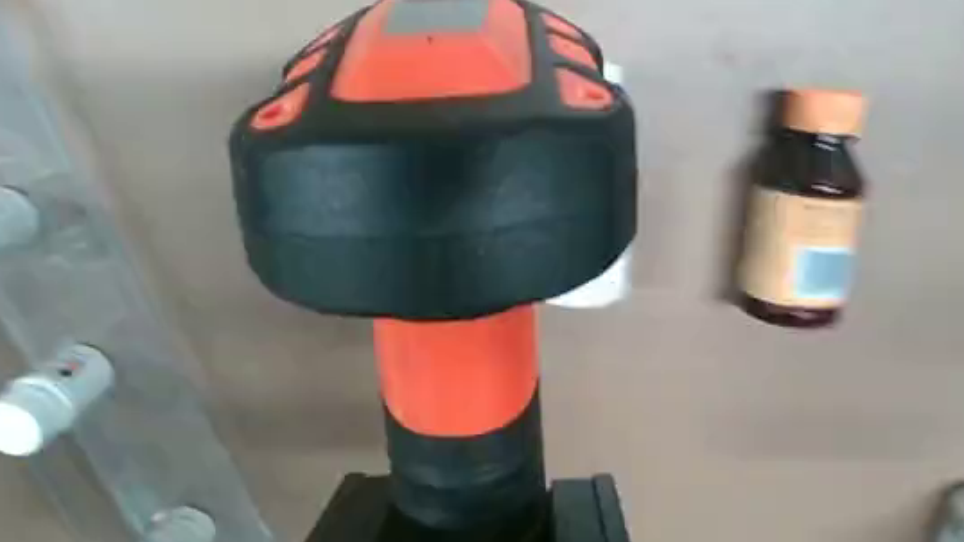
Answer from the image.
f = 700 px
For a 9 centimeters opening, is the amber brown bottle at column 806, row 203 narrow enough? Yes.
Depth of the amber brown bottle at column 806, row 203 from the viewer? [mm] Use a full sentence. Seen from the camera, the amber brown bottle at column 806, row 203 lies at a depth of 281 millimeters.
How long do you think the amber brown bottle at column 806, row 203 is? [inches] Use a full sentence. The real-world length of the amber brown bottle at column 806, row 203 comes to approximately 3.9 inches.
